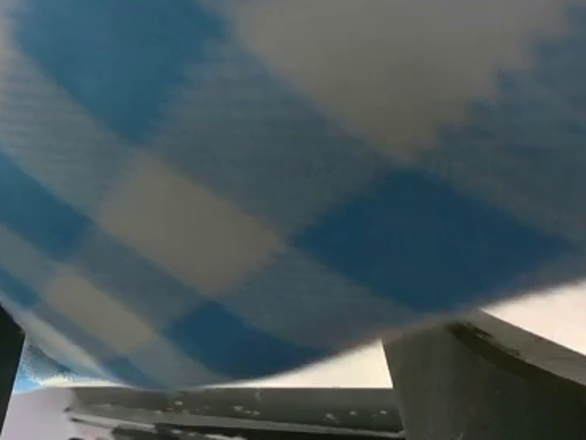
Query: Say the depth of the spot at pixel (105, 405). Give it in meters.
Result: 0.768 meters
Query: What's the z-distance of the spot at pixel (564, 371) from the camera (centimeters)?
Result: 9.2 centimeters
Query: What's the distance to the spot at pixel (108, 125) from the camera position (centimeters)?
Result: 6.5 centimeters
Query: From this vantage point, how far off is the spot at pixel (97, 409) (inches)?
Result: 31.2 inches
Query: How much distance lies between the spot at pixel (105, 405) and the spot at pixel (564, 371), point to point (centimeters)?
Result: 76.1 centimeters
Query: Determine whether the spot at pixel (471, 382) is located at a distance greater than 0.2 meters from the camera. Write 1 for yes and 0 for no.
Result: 0
